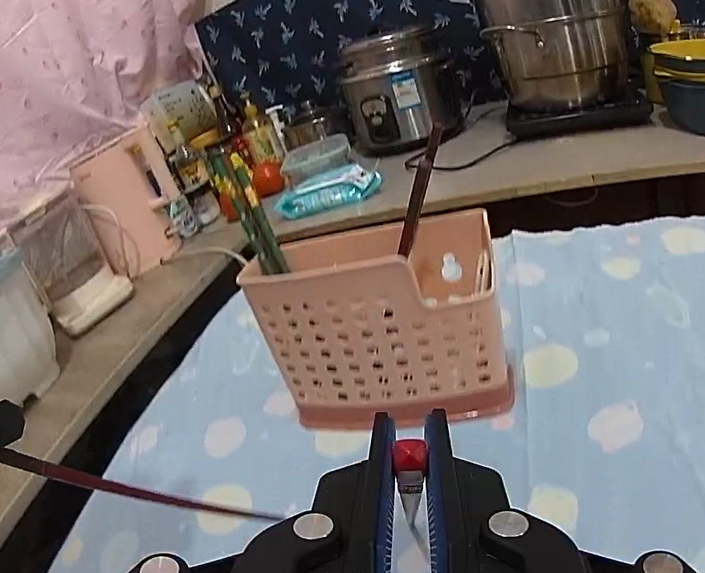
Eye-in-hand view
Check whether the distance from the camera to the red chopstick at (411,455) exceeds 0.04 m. Yes.
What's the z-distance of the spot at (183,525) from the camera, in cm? 36.6 cm.
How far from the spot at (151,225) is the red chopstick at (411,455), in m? 0.861 m.
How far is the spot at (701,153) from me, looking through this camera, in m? 0.600 m.
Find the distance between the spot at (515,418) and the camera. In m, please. 0.353 m.
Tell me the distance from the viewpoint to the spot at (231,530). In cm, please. 34.9 cm.
